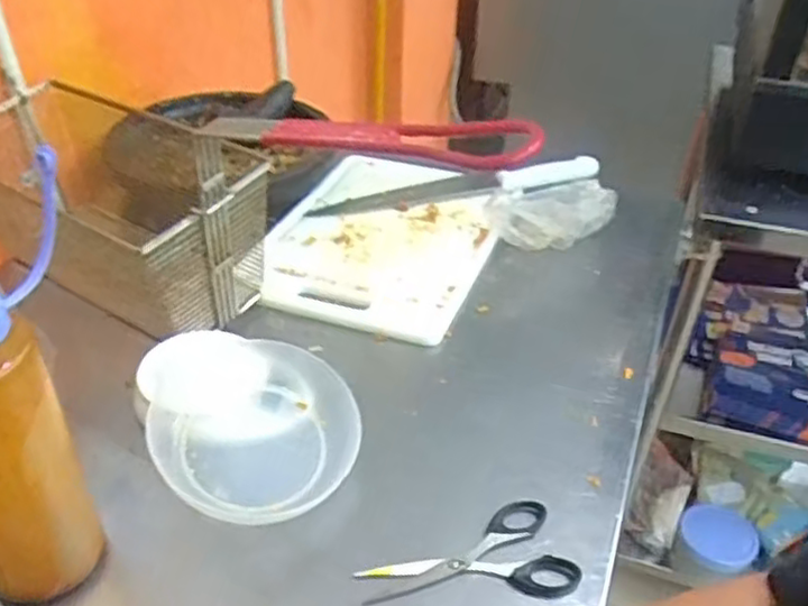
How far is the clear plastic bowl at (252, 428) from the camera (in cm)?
60.9
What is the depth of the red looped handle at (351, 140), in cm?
49.9
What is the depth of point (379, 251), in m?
0.878
